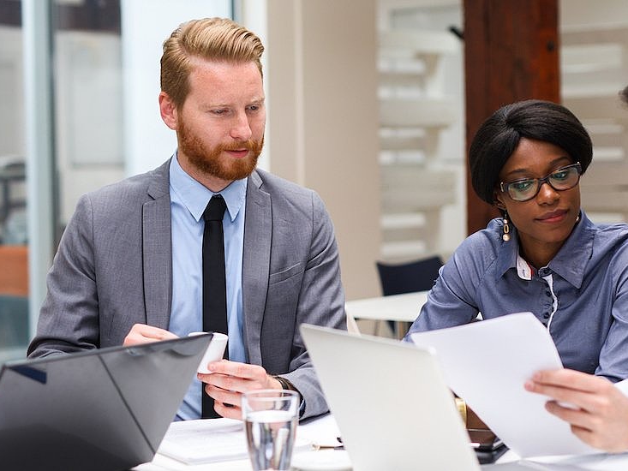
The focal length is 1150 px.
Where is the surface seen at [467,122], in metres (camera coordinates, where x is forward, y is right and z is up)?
(5.68, 0.76, 0.56)

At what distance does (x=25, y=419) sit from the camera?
63.4 inches

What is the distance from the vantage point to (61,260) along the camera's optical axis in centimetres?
250

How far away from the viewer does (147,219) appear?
2.49m

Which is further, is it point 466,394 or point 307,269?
point 307,269

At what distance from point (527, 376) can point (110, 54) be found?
14.0 feet

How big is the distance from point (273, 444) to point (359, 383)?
0.51ft

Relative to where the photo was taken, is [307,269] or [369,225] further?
[369,225]

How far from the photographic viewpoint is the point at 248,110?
8.18 ft

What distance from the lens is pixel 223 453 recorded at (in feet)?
6.19

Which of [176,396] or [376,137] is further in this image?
[376,137]

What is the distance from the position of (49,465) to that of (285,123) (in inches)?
159

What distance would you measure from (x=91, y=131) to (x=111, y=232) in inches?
122

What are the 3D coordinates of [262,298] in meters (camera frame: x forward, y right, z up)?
(2.47, -0.11, -0.13)

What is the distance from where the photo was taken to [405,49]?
7162 millimetres

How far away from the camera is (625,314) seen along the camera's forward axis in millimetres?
2381

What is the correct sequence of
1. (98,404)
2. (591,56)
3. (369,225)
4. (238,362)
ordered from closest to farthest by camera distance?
(98,404)
(238,362)
(369,225)
(591,56)

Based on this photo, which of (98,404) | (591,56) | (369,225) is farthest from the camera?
(591,56)

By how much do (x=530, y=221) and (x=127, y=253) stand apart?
86 centimetres

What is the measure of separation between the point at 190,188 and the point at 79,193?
307cm

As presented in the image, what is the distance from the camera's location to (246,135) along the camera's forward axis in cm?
243

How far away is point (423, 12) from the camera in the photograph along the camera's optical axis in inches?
364

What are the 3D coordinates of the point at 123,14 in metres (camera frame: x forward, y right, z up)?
(5.59, -0.91, 1.07)
